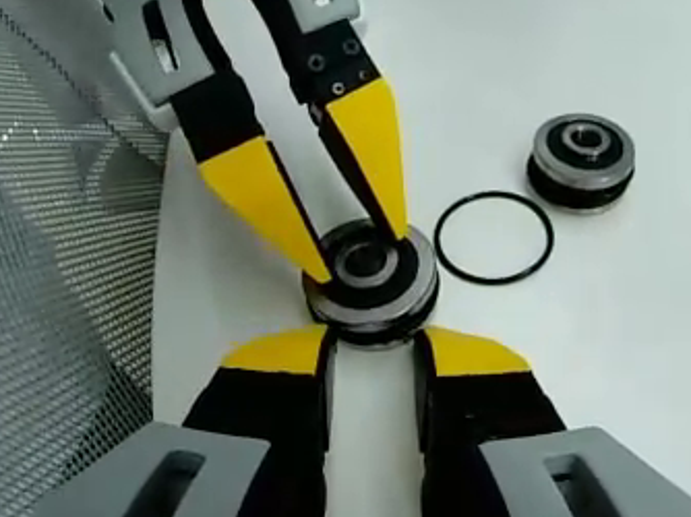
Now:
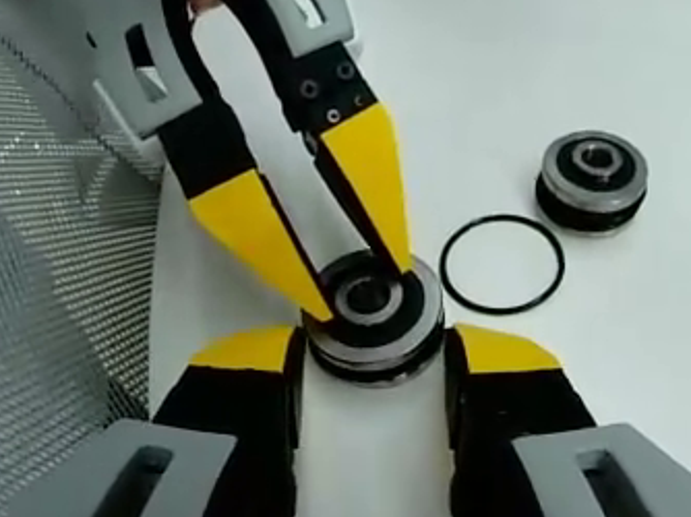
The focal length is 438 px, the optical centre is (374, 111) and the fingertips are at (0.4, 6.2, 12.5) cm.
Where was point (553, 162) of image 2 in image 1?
[544, 142]
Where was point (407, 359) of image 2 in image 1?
[399, 322]
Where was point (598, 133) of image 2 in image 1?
[588, 116]
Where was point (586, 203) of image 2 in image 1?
[575, 181]
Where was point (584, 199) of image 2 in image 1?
[573, 177]
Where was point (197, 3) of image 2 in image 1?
out of view
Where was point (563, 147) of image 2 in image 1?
[554, 128]
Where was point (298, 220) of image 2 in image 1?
[302, 185]
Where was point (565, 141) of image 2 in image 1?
[556, 123]
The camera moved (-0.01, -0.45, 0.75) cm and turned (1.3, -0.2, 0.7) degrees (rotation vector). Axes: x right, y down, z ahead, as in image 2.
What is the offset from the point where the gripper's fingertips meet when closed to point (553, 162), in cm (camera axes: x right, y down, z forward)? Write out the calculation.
Match in image 1: (544, 142)
Lens distortion: too large to triangulate
Depth ~ 15.2 cm
Right of the camera ~ 6.6 cm
Down from the camera ~ 1.9 cm
From the fingertips = (right, down, depth) - fingertips = (6.6, 1.9, 15.2) - (0.4, 6.2, 12.5) = (6.2, -4.3, 2.7) cm
Between the fingers? no
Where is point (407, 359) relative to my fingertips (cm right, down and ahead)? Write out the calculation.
Match in image 1: (399, 322)
Lens distortion: too large to triangulate
Depth ~ 10.4 cm
Right of the camera ~ 0.9 cm
Down from the camera ~ 6.6 cm
From the fingertips = (right, down, depth) - fingertips = (0.9, 6.6, 10.4) - (0.4, 6.2, 12.5) = (0.5, 0.4, -2.1) cm
Between the fingers? yes
